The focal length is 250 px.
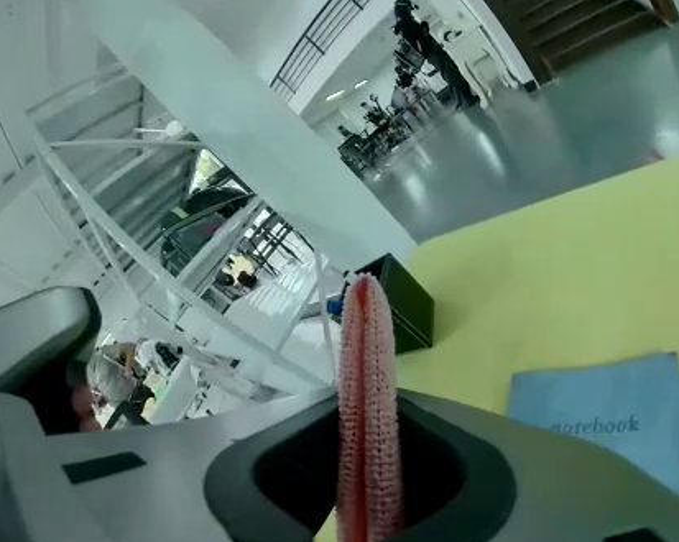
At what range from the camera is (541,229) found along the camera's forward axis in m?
0.272

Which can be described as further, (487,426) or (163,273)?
(163,273)

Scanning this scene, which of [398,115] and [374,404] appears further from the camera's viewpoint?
[398,115]

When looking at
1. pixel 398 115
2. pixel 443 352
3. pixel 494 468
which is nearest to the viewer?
pixel 494 468

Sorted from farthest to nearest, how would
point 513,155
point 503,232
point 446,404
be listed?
point 513,155
point 503,232
point 446,404

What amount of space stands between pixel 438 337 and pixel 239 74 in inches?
39.94

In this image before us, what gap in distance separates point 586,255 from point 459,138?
2312 mm

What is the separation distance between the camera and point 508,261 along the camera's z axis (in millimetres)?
289

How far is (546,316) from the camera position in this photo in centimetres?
20.6

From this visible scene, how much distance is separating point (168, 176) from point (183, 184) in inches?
8.43

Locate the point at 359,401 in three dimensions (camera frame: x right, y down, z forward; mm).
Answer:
(6, 47, 84)

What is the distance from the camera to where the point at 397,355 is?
346 millimetres

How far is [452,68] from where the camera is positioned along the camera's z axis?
2090 millimetres

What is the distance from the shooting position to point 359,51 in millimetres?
4242

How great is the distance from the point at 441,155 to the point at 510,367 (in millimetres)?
2317

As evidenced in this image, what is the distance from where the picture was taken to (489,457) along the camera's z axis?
5.0cm

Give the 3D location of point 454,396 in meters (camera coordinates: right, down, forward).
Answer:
(0.122, 0.138, 0.236)

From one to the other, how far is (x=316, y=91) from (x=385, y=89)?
1825 mm

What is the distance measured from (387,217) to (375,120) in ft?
14.304

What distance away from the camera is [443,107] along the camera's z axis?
3.294 m

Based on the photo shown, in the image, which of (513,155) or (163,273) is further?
(513,155)

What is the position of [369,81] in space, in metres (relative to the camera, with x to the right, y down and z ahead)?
(0.547, -4.083, 4.554)

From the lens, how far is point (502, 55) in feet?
4.746
